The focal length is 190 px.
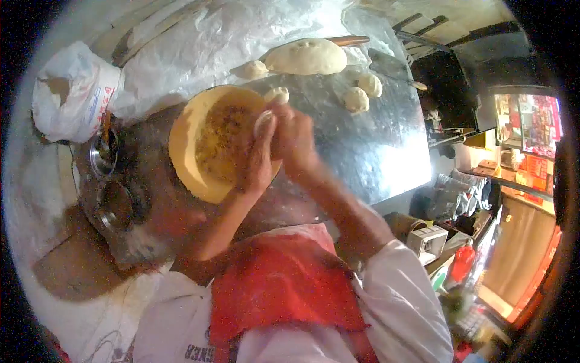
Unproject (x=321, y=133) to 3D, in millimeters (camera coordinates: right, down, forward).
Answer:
(108, -150, 528)

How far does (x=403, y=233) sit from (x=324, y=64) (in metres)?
1.17

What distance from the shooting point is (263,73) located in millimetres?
440

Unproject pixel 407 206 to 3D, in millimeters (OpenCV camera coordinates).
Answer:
(1046, 192, 1341)

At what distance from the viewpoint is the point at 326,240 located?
0.51 m

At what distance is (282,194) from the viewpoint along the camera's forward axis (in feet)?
1.70

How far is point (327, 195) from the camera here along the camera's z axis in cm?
28.0

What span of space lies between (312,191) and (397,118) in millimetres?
496

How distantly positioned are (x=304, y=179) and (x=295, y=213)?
27.2 centimetres

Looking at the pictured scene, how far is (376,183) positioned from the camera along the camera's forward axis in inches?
22.15

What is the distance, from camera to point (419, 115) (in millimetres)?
548

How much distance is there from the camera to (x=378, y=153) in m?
0.55

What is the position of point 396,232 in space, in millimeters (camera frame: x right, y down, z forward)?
(770, 332, 1089)

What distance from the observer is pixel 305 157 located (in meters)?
0.27

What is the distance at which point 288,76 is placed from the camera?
479 mm
